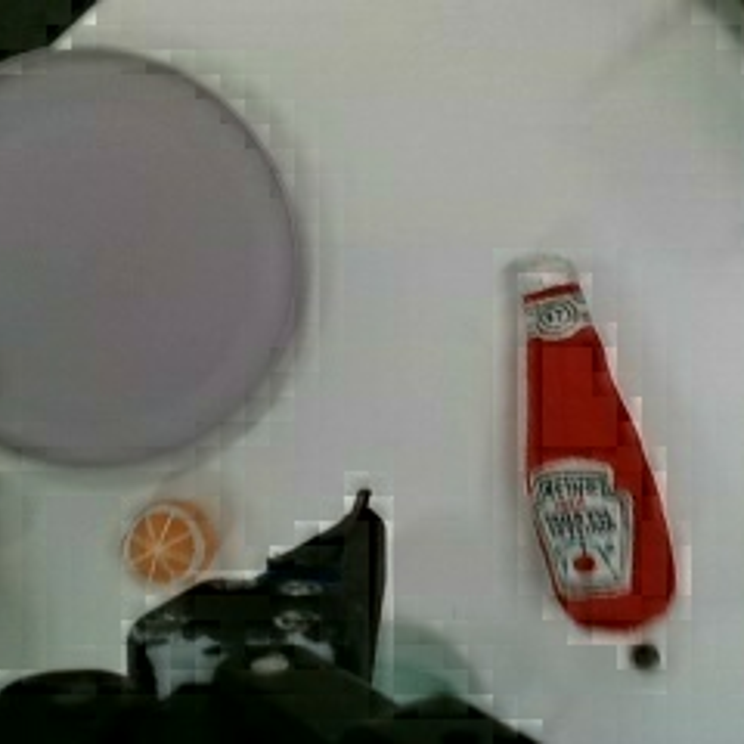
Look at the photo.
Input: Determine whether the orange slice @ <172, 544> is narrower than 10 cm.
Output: yes
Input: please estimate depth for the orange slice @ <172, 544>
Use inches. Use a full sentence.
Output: The z-distance from the camera to the orange slice @ <172, 544> is 22 in.
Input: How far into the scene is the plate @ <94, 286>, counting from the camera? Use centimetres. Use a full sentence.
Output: The plate @ <94, 286> is at a depth of 54 cm.
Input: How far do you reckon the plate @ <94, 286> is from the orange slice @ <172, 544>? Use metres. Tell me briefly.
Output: Straight-line distance, the plate @ <94, 286> to the orange slice @ <172, 544>: 0.15 m.
